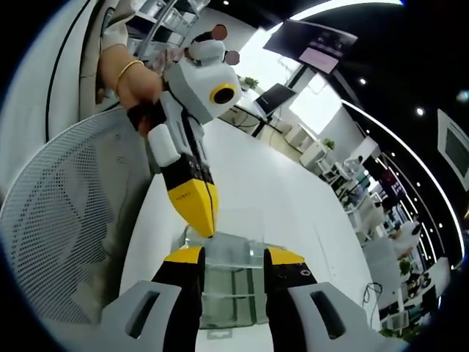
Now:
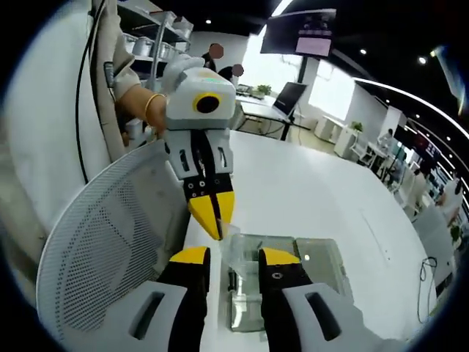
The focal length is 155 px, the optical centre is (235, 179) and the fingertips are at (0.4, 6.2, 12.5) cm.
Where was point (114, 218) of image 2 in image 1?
[69, 186]
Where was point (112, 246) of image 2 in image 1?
[63, 216]
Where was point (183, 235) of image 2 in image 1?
[135, 214]
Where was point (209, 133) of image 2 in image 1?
[192, 118]
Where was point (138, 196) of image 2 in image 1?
[97, 165]
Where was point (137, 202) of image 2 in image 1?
[96, 171]
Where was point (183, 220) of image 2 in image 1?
[138, 198]
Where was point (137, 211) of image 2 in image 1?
[93, 182]
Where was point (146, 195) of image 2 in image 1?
[106, 164]
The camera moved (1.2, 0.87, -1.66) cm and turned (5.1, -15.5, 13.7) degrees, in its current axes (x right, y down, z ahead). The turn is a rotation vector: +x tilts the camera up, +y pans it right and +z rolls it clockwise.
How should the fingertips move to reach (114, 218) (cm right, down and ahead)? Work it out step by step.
In image 1: (69, 186)
Lens distortion: too large to triangulate
Estimated depth ≈ 16.6 cm
Right of the camera ≈ -17.1 cm
Down from the camera ≈ 5.5 cm
From the fingertips = (right, down, depth) − fingertips = (-17.1, 5.5, 16.6) − (0.4, 6.2, 12.5) = (-17.5, -0.7, 4.1) cm
Would closing now pinch that exact spot? no
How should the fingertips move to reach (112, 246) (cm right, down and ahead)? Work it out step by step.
In image 1: (63, 216)
Lens distortion: too large to triangulate
Estimated depth ≈ 15.1 cm
Right of the camera ≈ -17.1 cm
Down from the camera ≈ 9.3 cm
From the fingertips = (right, down, depth) − fingertips = (-17.1, 9.3, 15.1) − (0.4, 6.2, 12.5) = (-17.5, 3.1, 2.6) cm
Would closing now pinch that exact spot? no
